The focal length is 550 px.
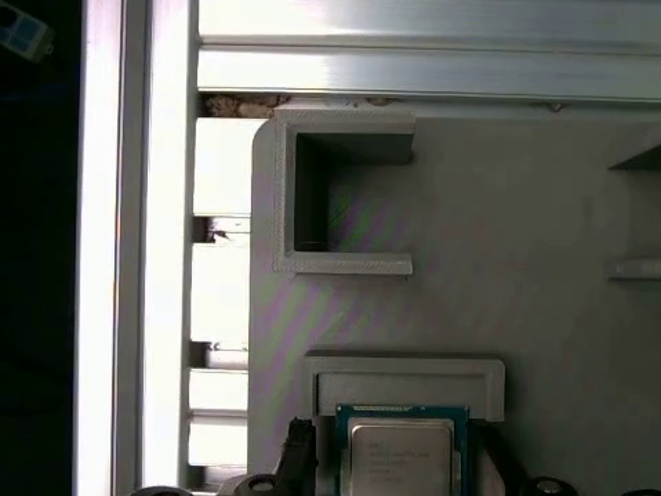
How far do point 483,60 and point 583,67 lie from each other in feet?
0.103

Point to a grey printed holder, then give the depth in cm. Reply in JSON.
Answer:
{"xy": [485, 386], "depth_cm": 15.1}

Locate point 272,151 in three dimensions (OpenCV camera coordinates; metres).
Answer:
(-0.017, -0.029, 0.169)

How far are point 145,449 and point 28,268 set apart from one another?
1.017 meters

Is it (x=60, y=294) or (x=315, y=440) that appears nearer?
(x=315, y=440)

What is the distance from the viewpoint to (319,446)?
15.4 cm

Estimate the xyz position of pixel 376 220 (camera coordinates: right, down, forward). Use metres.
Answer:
(0.014, -0.008, 0.167)

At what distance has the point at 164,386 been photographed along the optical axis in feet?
0.587

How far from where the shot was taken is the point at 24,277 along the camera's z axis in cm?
106.2

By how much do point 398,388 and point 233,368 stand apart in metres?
0.055

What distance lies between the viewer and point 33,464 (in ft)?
3.467

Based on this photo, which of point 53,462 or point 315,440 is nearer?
point 315,440

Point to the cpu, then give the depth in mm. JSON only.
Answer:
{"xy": [402, 473], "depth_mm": 148}

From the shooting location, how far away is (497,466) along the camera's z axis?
0.123 metres

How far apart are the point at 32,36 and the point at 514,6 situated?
113.6 centimetres

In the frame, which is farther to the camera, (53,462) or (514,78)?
(53,462)

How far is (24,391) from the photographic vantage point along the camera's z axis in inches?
41.67

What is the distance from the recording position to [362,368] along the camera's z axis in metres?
0.155

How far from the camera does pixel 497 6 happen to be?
0.172 metres
